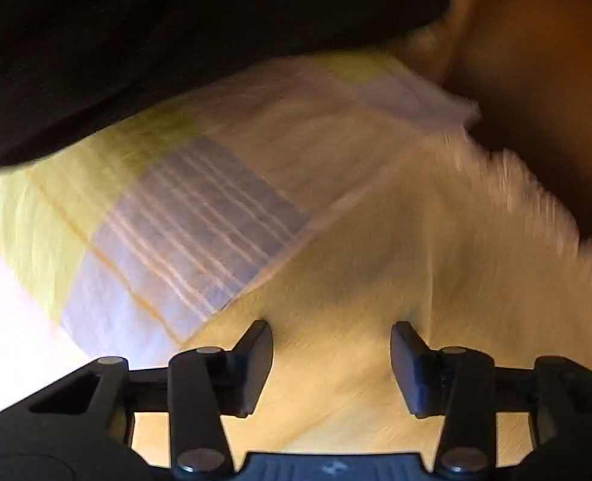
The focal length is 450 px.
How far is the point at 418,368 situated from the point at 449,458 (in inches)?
1.76

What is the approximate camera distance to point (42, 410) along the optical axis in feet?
0.257

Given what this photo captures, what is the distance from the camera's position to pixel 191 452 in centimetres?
6.5

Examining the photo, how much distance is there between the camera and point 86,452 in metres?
0.061

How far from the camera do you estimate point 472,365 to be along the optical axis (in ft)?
0.303

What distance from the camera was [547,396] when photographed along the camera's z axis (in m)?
0.074

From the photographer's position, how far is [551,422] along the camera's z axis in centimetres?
6.6

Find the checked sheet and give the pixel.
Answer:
(185, 223)

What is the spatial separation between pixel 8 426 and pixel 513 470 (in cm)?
8.3

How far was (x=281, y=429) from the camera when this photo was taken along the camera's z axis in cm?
16.4

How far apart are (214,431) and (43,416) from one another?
0.103ft

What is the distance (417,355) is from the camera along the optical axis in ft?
0.355

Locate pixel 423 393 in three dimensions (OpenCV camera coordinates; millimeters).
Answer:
(30, 37, 102)

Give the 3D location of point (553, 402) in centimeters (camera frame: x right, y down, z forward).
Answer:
(4.8, 3.1, 7.2)
